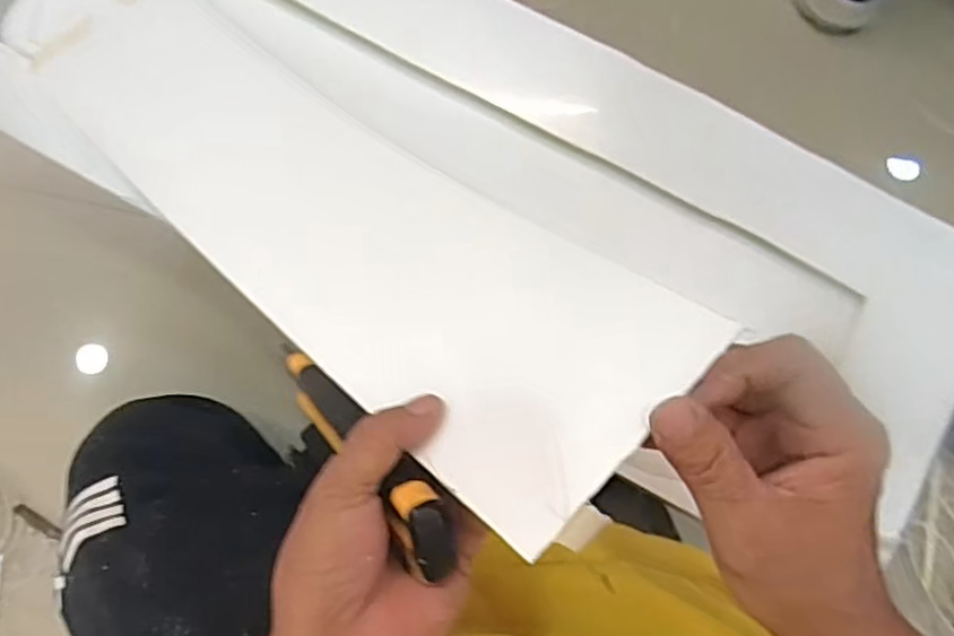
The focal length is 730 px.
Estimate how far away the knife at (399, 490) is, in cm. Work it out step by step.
Opposite edges: (297, 350), (448, 577)
True size parallel to the image plane ≈ 12.5 cm
Apparent size = √((448 − 297)² + (577 − 350)²) = 273 px
Distance = focal length × true size / apparent size = 730 × 12.5 / 273 = 33.4 cm
